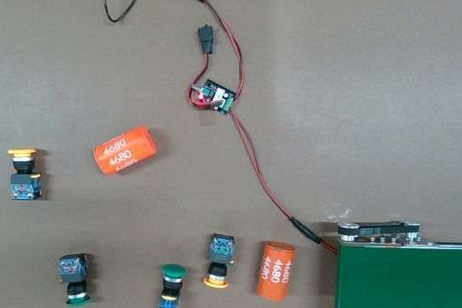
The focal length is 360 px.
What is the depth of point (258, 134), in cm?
54.7
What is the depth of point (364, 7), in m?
0.513
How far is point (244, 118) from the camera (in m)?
0.545
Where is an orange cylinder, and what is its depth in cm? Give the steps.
Location: (133, 146)
Edges: (98, 163), (151, 138)
Span in pixels = sqrt((151 - 98)**2 + (163 - 138)**2) = 59 px
Physical span ~ 8.5 cm
Distance = focal length * physical span / span in pixels = 360 * 8.5 / 59 = 51.9 cm
